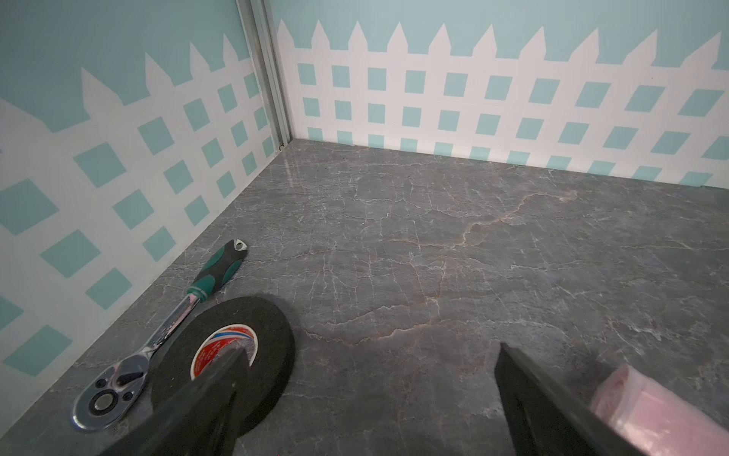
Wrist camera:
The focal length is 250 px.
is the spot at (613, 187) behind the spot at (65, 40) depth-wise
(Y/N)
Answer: Y
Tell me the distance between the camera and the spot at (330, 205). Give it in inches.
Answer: 12.9 inches
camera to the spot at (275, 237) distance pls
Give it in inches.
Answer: 11.3 inches
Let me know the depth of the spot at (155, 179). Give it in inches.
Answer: 11.2 inches
